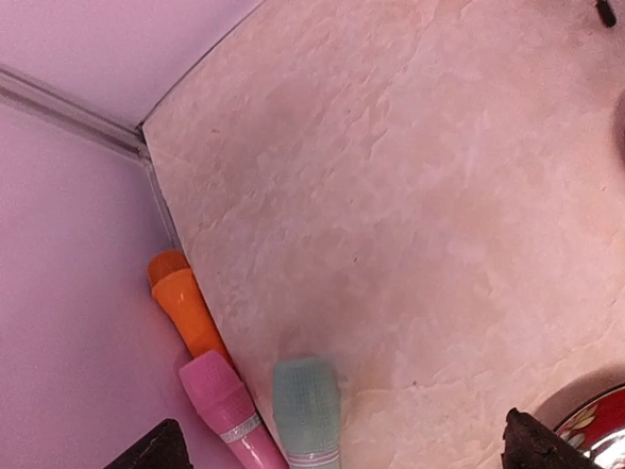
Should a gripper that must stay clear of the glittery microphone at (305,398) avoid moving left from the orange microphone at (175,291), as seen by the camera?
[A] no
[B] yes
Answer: [A]
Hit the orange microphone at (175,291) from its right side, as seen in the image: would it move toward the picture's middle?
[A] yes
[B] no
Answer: [B]
